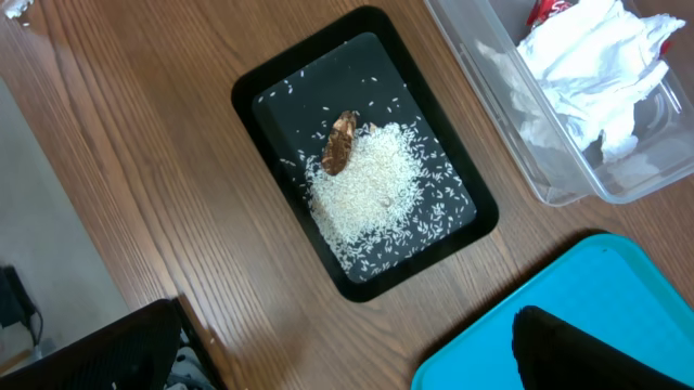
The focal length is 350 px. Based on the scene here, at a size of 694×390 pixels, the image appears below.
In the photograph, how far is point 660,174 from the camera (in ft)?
1.05

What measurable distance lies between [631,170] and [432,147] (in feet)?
0.66

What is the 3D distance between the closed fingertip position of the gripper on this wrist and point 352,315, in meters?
0.33

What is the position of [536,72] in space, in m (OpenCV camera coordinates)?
(0.198, -0.132, 0.370)

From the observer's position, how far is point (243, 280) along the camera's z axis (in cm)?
40.7

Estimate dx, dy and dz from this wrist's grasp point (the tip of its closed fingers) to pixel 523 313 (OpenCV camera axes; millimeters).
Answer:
(48, -2, -2)

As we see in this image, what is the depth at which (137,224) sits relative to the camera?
0.41 m

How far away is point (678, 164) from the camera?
0.33m

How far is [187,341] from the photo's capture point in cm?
39.2

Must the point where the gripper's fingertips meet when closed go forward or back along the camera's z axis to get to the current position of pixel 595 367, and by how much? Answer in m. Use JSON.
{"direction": "back", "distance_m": 0.029}

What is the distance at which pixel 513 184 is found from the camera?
0.40 meters

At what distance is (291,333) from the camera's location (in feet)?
1.33

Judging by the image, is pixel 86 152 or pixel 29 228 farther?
pixel 29 228

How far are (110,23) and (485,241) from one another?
507 mm

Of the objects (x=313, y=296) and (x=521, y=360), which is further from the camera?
(x=313, y=296)

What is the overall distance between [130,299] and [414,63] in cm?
42.5

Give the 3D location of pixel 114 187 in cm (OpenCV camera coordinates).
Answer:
(-27.6, -1.0, 41.1)

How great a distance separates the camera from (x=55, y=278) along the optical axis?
1.17m

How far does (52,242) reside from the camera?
117.1cm

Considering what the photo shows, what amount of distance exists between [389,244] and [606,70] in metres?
0.29

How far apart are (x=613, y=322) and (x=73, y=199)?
0.64 metres

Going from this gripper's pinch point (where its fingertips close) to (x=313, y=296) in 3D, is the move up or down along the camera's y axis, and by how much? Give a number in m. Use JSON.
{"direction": "down", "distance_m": 0.081}

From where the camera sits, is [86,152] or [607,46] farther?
[86,152]

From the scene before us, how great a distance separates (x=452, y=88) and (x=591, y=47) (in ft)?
0.46

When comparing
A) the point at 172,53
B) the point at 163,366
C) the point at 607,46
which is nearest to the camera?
the point at 163,366

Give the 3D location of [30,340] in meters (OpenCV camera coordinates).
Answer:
(-1.072, 0.486, 1.176)

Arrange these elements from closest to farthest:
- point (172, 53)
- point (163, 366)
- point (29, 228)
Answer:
point (163, 366) → point (172, 53) → point (29, 228)
